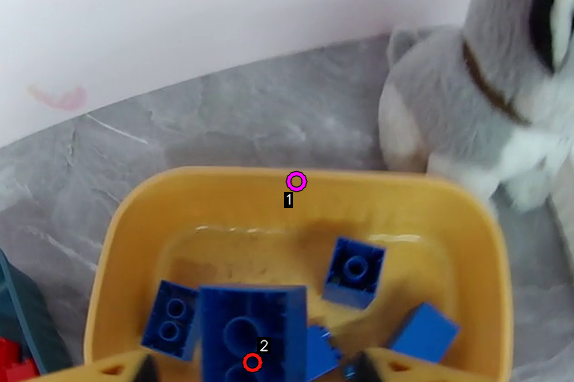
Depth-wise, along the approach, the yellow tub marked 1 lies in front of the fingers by 15 centimetres.
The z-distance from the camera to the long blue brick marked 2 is 9 centimetres.
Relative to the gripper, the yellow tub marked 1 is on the right.
